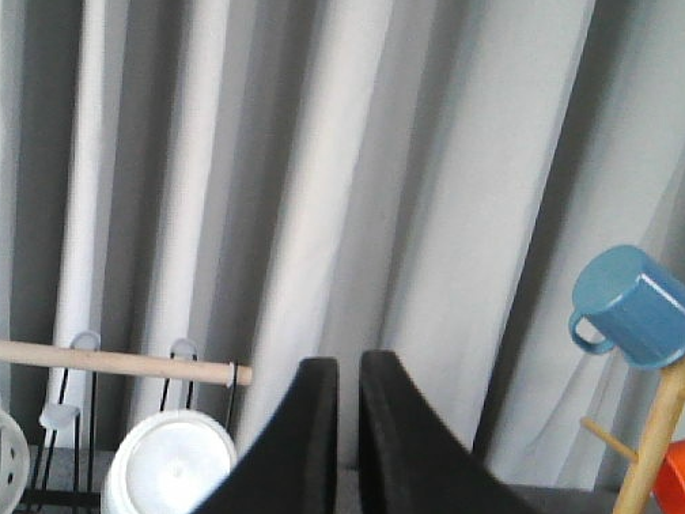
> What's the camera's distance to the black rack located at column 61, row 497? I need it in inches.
Roughly 23.0 in.
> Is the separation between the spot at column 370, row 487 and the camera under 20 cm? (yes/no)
yes
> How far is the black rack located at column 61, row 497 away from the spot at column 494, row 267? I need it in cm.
Straight line: 42.7 cm.
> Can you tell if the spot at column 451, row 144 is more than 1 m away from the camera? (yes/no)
no
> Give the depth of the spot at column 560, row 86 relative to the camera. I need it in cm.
56.3 cm from the camera.
